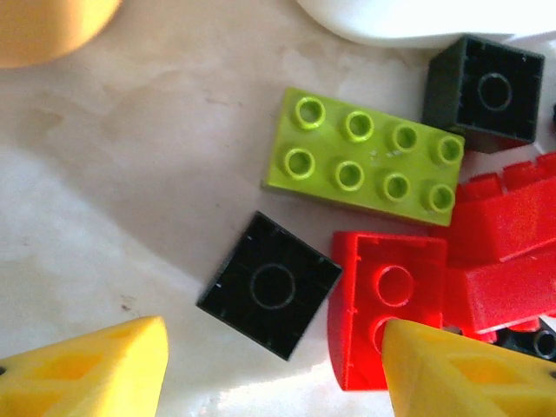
Judging by eye, the red brick at column 387, row 300 is 10.7 cm from the camera.
Judging by eye, the black brick at column 270, row 285 is 9.9 cm from the camera.
Judging by eye, the spot at pixel column 187, row 74 is 11.9 cm from the camera.
Judging by eye, the spot at pixel column 353, row 83 is 12.9 cm from the camera.
